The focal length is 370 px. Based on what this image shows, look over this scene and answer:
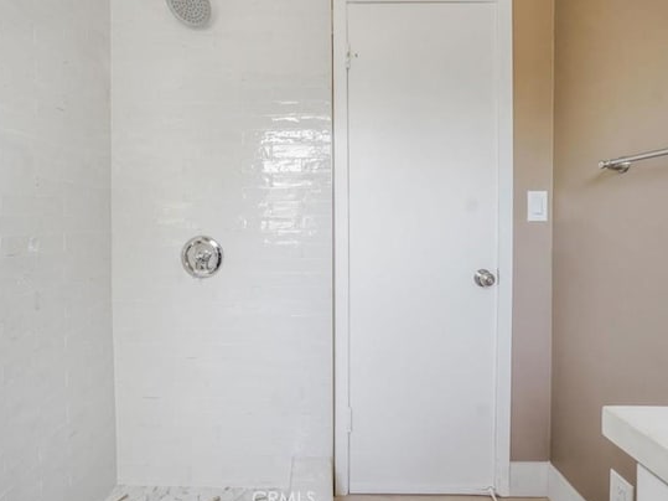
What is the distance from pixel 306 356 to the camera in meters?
1.63

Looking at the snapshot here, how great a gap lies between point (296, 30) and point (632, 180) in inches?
53.6

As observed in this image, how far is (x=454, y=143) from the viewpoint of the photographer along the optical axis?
1608 millimetres

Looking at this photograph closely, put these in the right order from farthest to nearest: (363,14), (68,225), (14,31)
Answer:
(363,14) → (68,225) → (14,31)

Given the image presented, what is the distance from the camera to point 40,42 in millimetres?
1164

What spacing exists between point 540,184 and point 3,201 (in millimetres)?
1966

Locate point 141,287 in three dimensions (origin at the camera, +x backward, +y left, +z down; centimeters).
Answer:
(-158, 84, 16)

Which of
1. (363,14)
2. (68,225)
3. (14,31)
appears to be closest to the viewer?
(14,31)

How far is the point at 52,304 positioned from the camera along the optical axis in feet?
4.08

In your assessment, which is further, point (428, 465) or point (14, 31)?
point (428, 465)

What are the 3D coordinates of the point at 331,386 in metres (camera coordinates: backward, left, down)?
(-1.64, 0.01, 0.60)

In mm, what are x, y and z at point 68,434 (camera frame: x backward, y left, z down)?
(-1332, 978, 677)

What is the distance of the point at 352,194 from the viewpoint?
1607mm

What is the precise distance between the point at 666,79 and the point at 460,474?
1.65 metres

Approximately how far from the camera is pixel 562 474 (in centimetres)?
160

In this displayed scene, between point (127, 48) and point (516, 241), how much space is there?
1.87m

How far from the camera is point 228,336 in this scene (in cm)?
161

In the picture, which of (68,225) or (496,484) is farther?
(496,484)

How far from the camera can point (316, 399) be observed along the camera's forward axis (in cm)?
164

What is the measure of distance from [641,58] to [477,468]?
1679 mm

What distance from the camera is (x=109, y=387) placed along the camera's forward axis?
1567 mm

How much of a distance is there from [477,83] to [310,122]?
0.74m

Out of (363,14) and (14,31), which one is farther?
(363,14)
